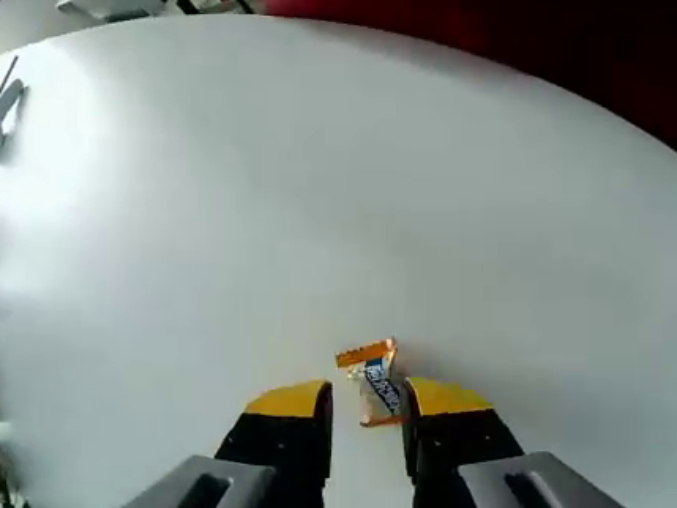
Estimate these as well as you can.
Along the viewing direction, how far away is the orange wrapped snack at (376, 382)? 0.120 m.
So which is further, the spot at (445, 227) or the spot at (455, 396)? That's the spot at (445, 227).
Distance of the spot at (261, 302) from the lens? Looks like 0.158 m.
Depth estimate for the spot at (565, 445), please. It's 0.114 m away.
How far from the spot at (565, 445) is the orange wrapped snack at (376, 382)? 0.106 m
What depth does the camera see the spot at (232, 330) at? Roughly 0.160 m.
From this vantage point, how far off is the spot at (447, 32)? About 0.142 m from the camera.
